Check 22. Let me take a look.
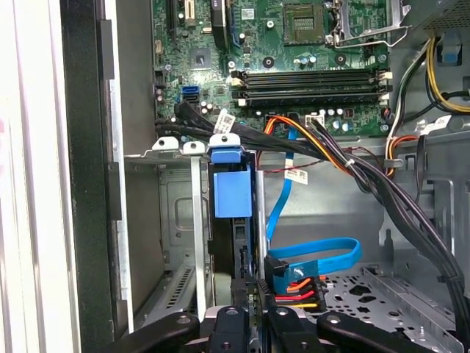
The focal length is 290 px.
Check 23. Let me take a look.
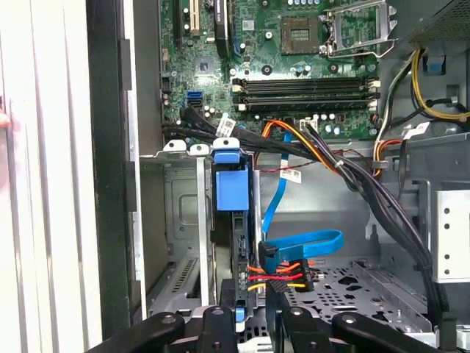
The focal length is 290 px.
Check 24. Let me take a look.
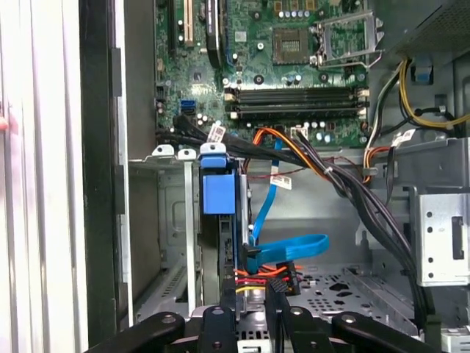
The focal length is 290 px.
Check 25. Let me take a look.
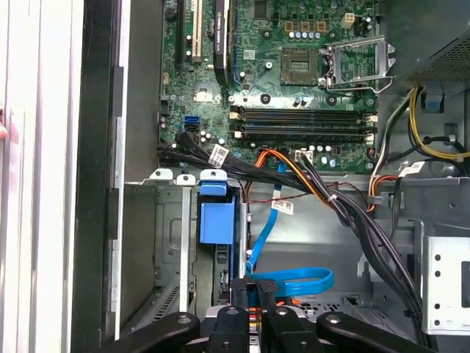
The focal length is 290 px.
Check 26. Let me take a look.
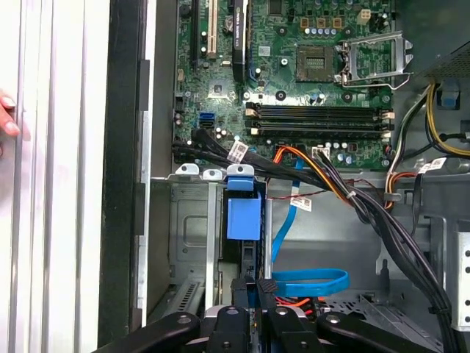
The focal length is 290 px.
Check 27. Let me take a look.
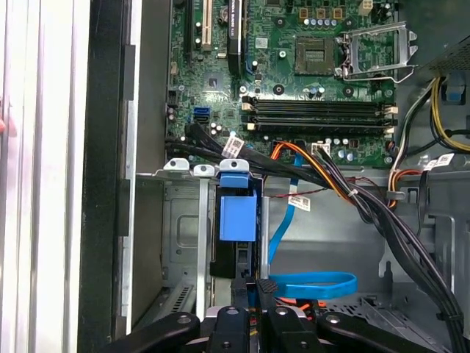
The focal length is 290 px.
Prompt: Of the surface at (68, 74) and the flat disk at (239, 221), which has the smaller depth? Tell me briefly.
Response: Should be the flat disk at (239, 221).

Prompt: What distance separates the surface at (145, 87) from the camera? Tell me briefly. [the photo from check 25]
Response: The surface at (145, 87) sits about 276 mm away.

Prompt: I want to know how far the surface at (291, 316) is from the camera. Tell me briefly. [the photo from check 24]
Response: That's 108 mm.

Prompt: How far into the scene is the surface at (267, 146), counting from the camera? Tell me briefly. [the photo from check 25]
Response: It's roughly 313 mm from the lens.

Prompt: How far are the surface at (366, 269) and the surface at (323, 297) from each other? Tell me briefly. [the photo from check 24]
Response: approx 100 mm

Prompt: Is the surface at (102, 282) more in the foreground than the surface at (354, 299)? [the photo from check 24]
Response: yes

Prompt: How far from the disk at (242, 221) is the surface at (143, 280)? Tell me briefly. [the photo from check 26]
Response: I get 71 mm.

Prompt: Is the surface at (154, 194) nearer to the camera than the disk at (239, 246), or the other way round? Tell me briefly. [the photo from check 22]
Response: The disk at (239, 246) is closer to the camera.

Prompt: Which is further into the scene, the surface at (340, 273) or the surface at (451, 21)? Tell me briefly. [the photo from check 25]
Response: I'd go with the surface at (340, 273).

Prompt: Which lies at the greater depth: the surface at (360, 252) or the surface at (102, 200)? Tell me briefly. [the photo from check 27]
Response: The surface at (360, 252) is further away.

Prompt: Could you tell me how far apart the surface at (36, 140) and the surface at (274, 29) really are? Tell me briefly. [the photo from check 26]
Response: About 318 mm.

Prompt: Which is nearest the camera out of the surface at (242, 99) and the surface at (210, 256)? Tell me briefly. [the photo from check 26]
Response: The surface at (210, 256) is closer.

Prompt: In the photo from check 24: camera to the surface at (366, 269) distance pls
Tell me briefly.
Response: I'd say 350 mm.

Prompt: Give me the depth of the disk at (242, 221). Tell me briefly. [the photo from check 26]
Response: 188 mm.

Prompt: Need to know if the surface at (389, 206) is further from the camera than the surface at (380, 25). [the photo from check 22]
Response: no

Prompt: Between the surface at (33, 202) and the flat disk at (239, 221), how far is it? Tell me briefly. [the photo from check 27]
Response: I'd say 291 mm.

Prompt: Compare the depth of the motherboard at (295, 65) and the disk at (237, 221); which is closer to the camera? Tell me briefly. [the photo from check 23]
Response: Going with the disk.

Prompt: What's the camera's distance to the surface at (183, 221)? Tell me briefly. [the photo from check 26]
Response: Its depth is about 343 mm.

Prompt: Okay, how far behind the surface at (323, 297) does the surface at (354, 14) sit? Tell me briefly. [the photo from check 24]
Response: It's 46 mm deeper.

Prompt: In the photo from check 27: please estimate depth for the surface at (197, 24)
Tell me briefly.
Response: 309 mm from the camera.

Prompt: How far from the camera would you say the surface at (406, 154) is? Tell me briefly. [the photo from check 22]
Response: 270 mm or so.

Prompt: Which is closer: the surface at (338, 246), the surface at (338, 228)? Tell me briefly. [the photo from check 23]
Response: Pretty sure it's the surface at (338, 246).

